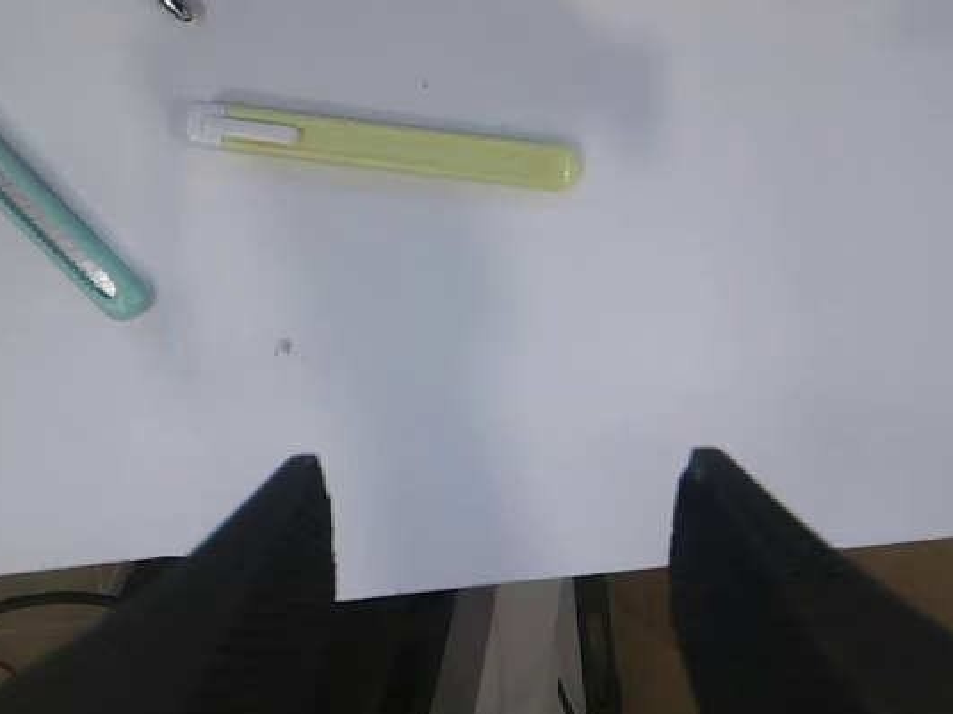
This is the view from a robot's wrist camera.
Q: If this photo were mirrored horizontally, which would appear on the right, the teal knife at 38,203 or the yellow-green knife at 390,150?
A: The teal knife
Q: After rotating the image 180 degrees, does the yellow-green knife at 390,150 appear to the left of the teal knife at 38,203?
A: Yes
